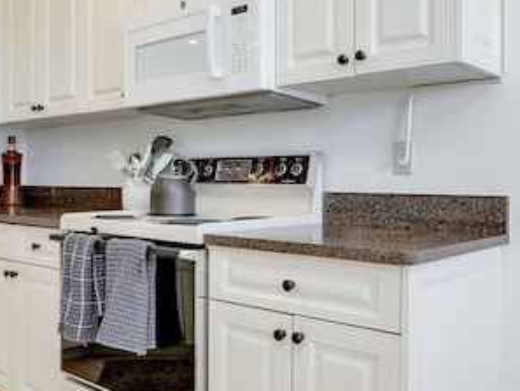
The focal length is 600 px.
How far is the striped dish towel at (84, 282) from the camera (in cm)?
197.7
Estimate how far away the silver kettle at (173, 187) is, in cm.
228.7
